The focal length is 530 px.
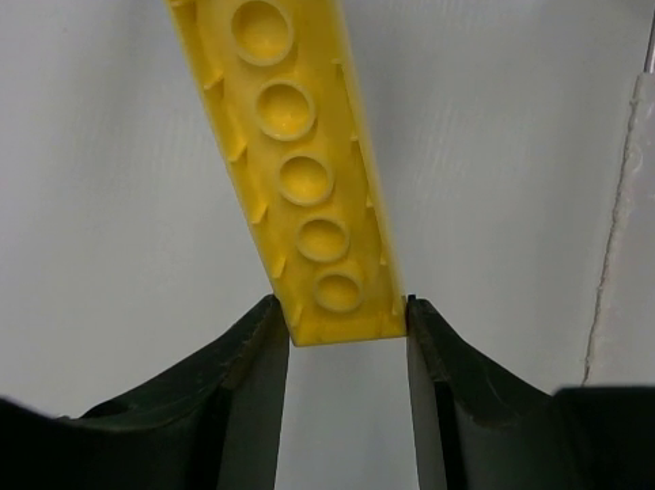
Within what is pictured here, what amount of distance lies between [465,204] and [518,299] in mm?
67

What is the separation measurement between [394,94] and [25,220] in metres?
0.223

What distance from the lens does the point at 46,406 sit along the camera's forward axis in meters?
0.322

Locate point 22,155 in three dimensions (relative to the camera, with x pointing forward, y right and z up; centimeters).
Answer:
(31.2, -17.1, 5.1)

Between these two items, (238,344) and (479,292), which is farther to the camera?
(479,292)

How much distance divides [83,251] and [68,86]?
0.094m

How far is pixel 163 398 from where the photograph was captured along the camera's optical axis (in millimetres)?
81

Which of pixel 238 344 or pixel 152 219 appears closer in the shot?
pixel 238 344

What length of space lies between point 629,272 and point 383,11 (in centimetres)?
21.6

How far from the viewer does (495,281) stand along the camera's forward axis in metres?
0.315

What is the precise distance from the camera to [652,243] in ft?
1.015

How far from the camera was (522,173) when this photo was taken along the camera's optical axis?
0.311m

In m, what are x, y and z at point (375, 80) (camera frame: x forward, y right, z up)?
(0.308, 0.028, 0.096)

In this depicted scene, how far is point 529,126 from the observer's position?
0.310m

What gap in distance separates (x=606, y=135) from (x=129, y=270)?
29.5 centimetres

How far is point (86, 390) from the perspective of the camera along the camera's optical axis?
1.053ft

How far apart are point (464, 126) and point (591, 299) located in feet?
0.435

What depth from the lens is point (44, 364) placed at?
320 millimetres

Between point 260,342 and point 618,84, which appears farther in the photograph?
point 618,84

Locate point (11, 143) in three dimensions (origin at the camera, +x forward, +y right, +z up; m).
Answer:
(0.312, -0.177, 0.057)

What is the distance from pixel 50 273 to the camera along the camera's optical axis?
0.317 m
